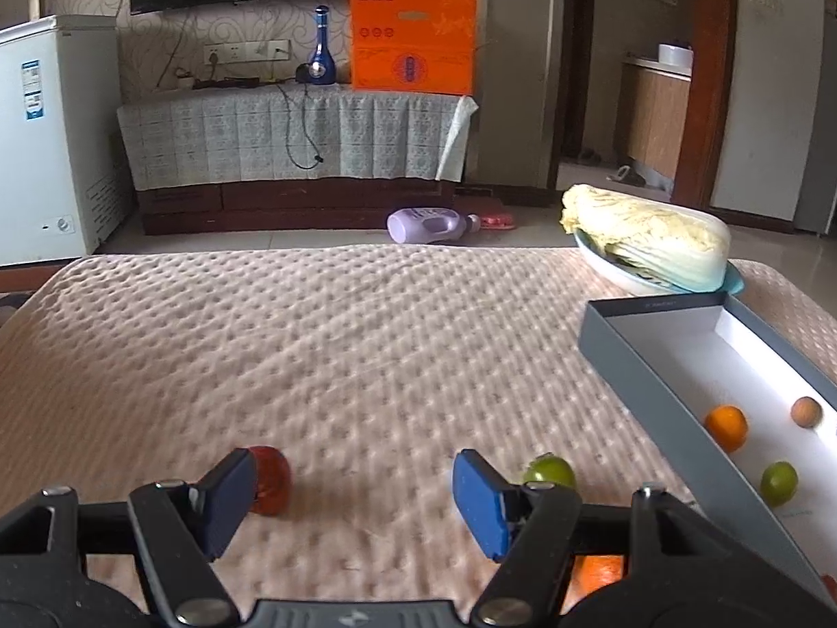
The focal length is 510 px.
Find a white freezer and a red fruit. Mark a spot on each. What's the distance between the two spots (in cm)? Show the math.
White freezer: pixel (8, 137), depth ≈ 127.9 cm
Red fruit: pixel (275, 480), depth ≈ 23.7 cm
Difference across the image ≈ 130.1 cm
Depth difference = 127.9 − 23.7 = 104.2 cm
Straight-line distance = √(difference across the image² + depth difference²) = √(130.1² + 104.2²) = 166.7 cm
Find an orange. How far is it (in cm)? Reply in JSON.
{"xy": [601, 572], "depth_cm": 17.8}
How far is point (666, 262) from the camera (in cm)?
44.0
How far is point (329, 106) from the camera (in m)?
1.528
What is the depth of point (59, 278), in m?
0.461
